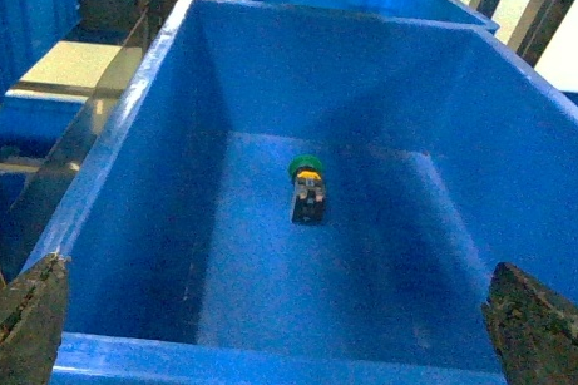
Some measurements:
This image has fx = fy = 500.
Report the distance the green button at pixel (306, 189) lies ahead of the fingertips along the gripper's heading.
13.8 in
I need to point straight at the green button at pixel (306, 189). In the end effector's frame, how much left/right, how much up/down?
2.5 in right, then 8.4 in down
